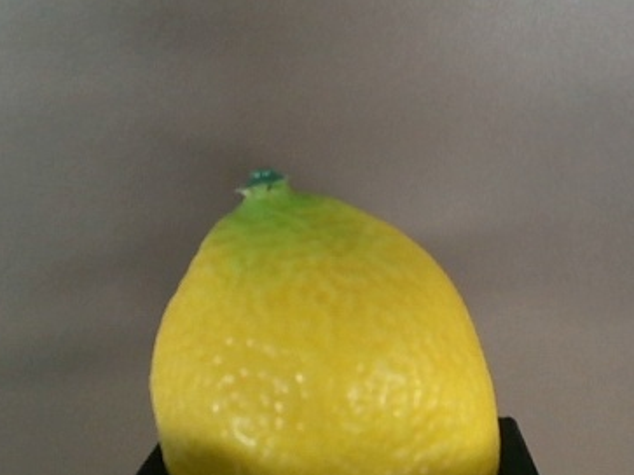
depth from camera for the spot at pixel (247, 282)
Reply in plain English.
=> The camera is 12.9 cm from the spot at pixel (247, 282).
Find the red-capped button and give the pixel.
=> I don't see the red-capped button anywhere in the frame.
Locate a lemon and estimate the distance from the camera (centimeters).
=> (325, 404), 11.6 cm
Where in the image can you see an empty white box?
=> There isn't an empty white box in this view.
